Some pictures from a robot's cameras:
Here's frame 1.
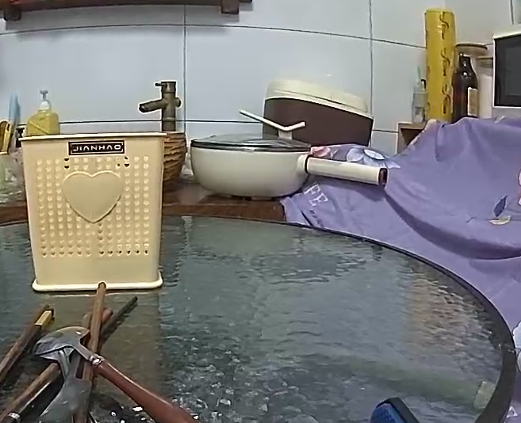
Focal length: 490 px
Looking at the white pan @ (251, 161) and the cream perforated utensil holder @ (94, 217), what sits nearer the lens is the cream perforated utensil holder.
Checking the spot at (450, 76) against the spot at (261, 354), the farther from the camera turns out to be the spot at (450, 76).
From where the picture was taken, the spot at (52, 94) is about 1.358 m away.
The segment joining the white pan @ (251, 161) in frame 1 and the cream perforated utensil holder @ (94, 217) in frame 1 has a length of 0.613 m.
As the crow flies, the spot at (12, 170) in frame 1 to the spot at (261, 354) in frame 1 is 0.908 m.
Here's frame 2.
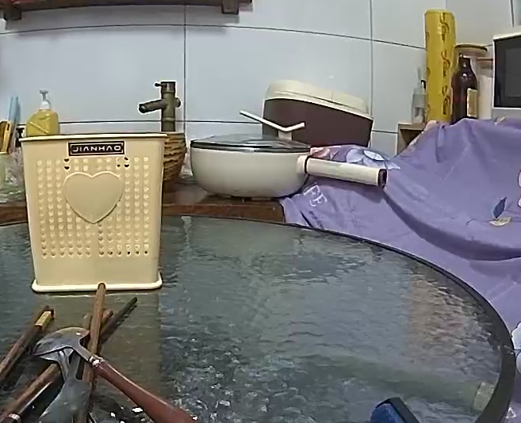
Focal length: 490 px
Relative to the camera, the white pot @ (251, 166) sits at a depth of 1.043 m.
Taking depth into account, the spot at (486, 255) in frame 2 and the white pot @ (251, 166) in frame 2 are 0.515 m apart.
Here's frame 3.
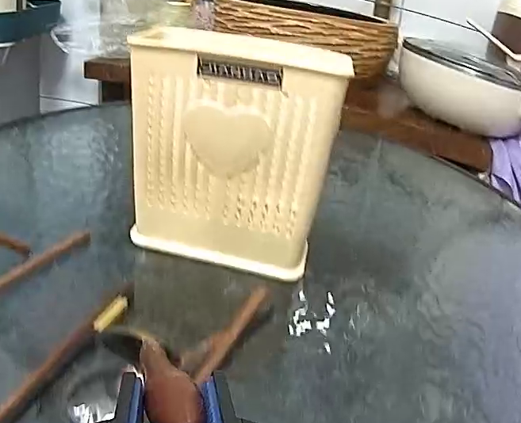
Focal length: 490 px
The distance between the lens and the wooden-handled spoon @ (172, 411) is 0.108 m.
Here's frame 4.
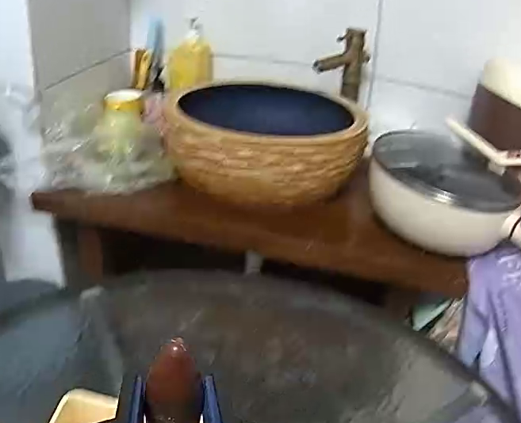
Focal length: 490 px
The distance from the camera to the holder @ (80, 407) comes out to 0.294 m.
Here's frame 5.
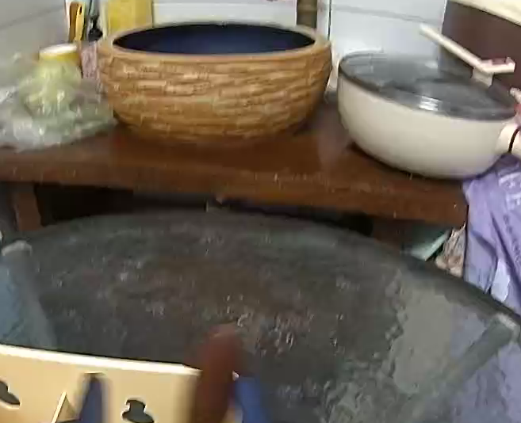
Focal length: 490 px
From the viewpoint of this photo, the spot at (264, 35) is 0.895 m away.
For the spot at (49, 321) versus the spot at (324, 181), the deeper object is the spot at (324, 181).
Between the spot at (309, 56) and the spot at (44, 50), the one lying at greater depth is the spot at (44, 50).
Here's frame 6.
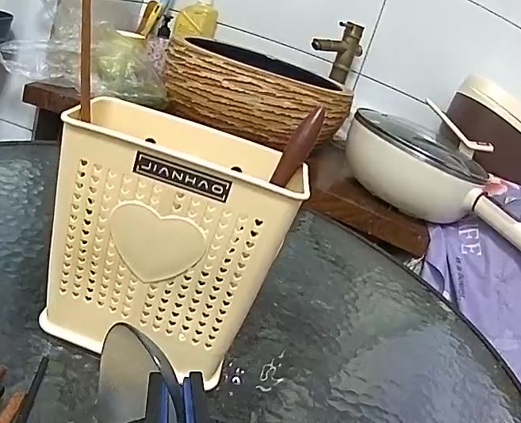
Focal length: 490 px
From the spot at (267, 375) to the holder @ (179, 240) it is 0.148 m.
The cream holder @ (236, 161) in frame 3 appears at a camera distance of 0.321 m.
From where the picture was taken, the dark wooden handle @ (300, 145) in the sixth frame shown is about 0.306 m away.
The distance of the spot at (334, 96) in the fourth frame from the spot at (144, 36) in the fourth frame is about 0.498 m.
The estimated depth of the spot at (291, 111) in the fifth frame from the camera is 0.713 m.
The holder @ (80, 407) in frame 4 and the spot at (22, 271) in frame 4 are 0.874 m apart.
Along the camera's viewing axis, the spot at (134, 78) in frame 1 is 1.398 m out.
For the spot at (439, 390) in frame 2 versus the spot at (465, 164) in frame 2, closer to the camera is the spot at (439, 390) in frame 2.
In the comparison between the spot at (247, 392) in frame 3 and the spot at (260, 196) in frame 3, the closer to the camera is the spot at (247, 392) in frame 3.
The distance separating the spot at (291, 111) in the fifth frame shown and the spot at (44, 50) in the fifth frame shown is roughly 0.576 m.
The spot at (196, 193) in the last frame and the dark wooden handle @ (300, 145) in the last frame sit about 0.081 m from each other.
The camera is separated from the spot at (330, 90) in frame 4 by 1.120 m.
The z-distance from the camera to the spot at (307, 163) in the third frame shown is 0.315 m.
